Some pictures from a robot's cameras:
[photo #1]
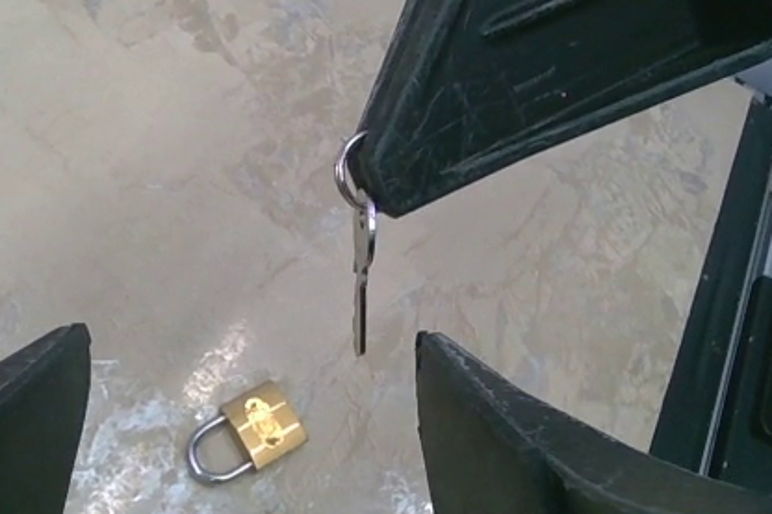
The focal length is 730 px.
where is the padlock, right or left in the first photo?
Left.

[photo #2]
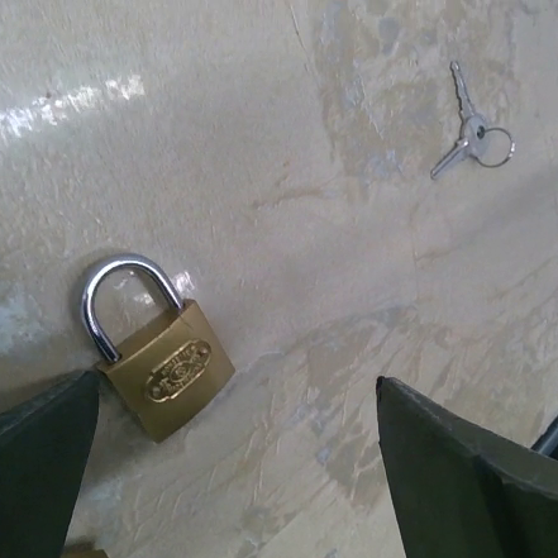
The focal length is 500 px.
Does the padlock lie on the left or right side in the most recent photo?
Left.

